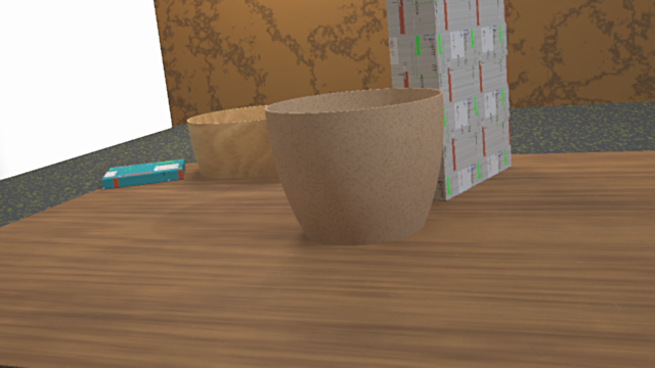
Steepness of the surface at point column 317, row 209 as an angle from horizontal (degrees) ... 74
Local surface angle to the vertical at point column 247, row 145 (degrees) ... 5
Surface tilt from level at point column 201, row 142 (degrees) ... 86
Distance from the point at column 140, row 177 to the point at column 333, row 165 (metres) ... 0.332
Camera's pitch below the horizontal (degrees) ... 13
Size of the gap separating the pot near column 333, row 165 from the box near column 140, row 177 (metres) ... 0.226
